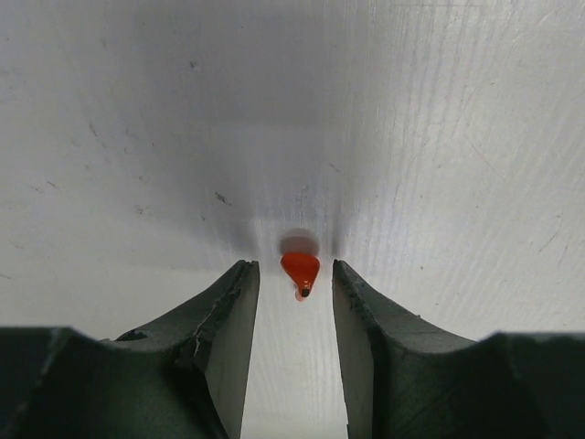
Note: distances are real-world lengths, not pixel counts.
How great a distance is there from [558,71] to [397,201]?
2.33 inches

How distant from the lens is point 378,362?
62 mm

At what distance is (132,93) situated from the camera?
0.361ft

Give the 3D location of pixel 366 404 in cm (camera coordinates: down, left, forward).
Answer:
(3.8, -1.5, 7.4)

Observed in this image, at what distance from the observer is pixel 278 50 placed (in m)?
0.099

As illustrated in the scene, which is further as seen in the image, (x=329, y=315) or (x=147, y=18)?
(x=329, y=315)

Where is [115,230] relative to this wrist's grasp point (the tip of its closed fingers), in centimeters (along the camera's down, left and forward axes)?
(-1.5, 7.5, 0.2)

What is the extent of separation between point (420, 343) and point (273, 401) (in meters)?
0.226

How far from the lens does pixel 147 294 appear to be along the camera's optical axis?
0.181 m

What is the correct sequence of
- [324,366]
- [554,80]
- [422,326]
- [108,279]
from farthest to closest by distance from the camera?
[324,366] > [108,279] > [554,80] > [422,326]

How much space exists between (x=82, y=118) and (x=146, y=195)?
0.034 m

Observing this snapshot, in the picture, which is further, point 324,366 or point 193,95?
point 324,366

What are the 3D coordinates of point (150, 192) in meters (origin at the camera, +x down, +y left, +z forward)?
(-0.012, 0.054, 0.136)

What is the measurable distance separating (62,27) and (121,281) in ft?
0.375

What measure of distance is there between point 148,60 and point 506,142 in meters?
0.112

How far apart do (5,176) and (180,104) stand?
81mm

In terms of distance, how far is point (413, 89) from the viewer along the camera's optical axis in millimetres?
104

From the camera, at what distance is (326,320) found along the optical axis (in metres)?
0.186

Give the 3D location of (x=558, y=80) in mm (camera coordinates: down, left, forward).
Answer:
(-40, -75, 99)

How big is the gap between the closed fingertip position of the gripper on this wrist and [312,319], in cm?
5.0

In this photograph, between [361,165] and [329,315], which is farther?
[329,315]

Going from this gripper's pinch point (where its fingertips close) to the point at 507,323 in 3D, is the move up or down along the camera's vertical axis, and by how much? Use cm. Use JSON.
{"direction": "down", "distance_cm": 3.2}

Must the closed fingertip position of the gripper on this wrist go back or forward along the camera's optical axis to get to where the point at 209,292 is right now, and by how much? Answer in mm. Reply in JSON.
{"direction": "back", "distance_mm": 45}

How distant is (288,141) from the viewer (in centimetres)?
11.8

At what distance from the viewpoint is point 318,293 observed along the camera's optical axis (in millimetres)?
171

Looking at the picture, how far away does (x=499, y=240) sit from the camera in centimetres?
14.1

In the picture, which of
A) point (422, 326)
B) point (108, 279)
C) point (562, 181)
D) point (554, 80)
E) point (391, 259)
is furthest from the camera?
point (108, 279)
